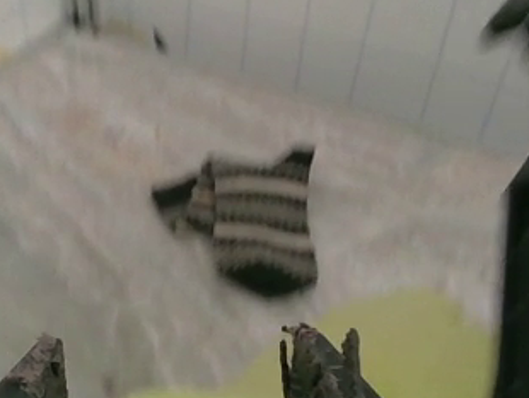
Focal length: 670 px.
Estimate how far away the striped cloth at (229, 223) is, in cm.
53.8
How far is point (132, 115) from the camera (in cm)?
67.5
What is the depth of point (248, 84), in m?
0.720
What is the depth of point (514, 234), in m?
0.134
